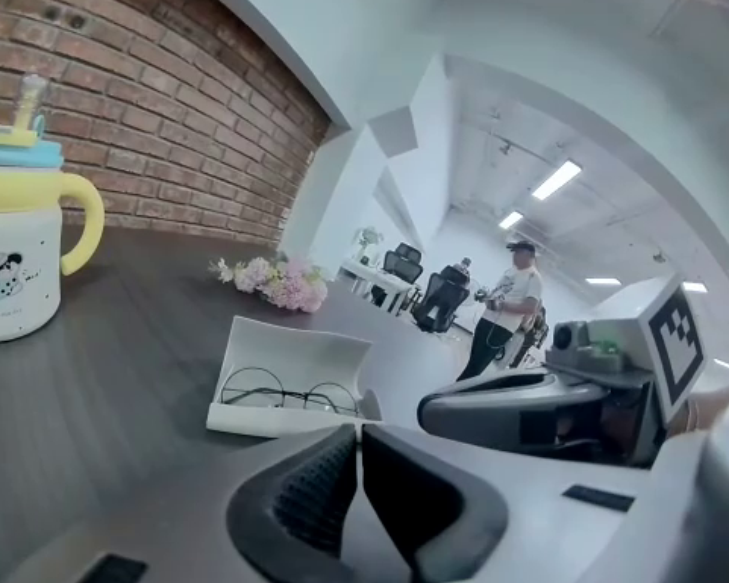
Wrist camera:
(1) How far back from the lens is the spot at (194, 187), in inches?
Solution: 24.8
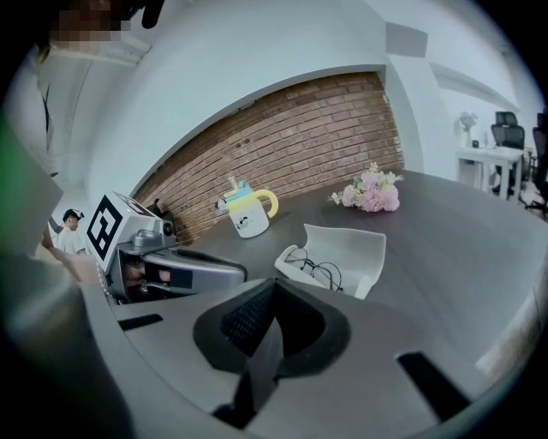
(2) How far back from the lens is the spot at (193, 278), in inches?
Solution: 4.1
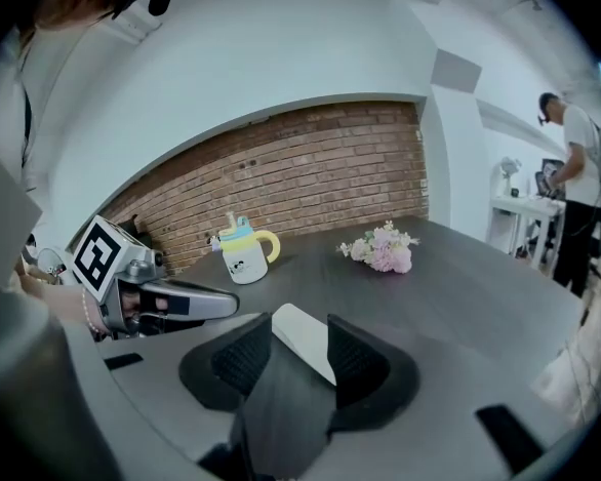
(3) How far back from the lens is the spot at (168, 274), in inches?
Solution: 43.4
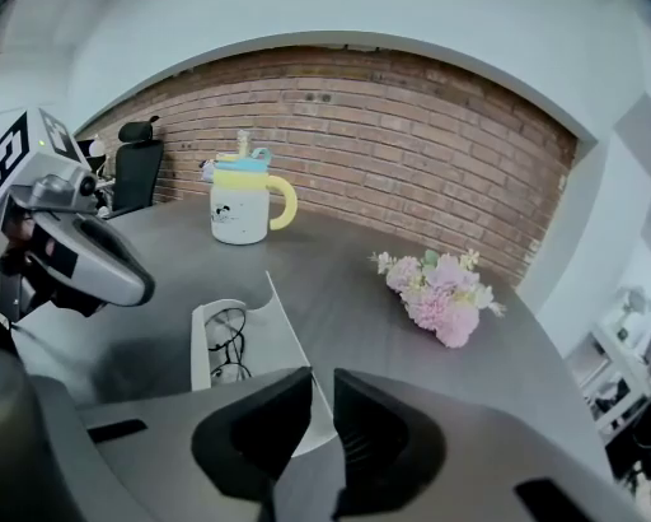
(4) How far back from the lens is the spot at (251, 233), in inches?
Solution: 14.4
